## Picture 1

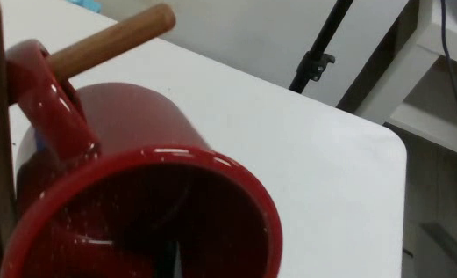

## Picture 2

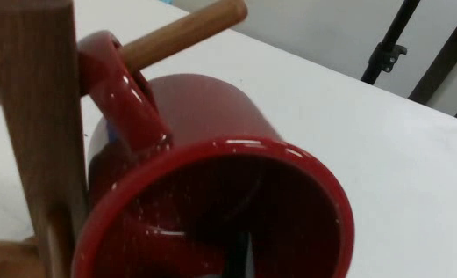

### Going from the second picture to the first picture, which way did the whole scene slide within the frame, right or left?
left

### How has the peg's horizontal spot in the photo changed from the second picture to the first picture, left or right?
left

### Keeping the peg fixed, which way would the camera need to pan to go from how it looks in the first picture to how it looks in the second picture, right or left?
left

